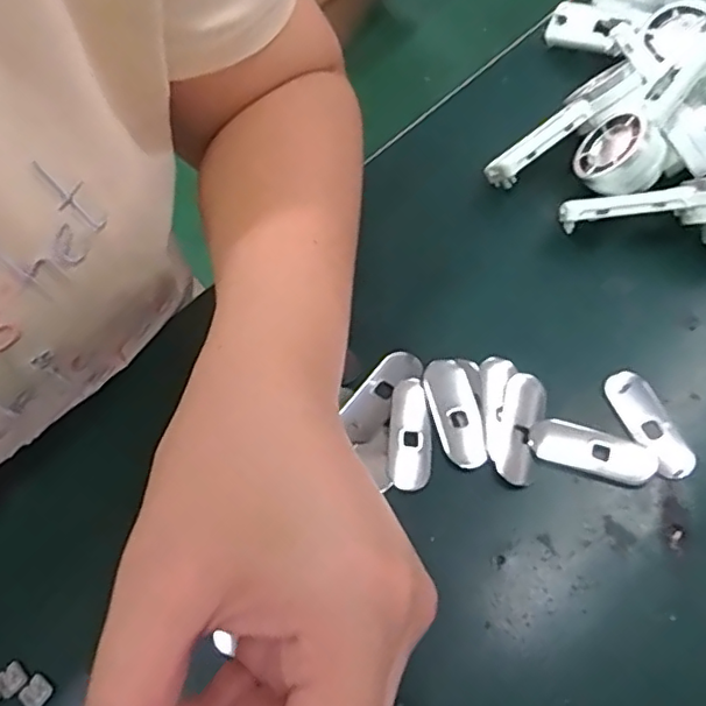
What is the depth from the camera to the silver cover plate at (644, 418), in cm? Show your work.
Edges: (616, 373), (683, 478)
Physical span across the line of sight ≈ 5.4 cm
Span in pixels = √((683 − 616)² + (478 − 373)²) = 125 px
Focal length ≈ 650 px
Distance from the camera = focal length × physical span / span in pixels = 650 × 5.4 / 125 = 28.1 cm
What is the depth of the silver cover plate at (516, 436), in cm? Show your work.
Edges: (531, 374), (507, 482)
Physical span across the line of sight ≈ 4.8 cm
Span in pixels = √((531 − 507)² + (482 − 374)²) = 111 px
Distance from the camera = focal length × physical span / span in pixels = 650 × 4.8 / 111 = 28.1 cm
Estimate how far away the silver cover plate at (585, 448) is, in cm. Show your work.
Edges: (529, 433), (657, 471)
Physical span across the line of sight ≈ 5.6 cm
Span in pixels = √((657 − 529)² + (471 − 433)²) = 134 px
Distance from the camera = focal length × physical span / span in pixels = 650 × 5.6 / 134 = 27.2 cm
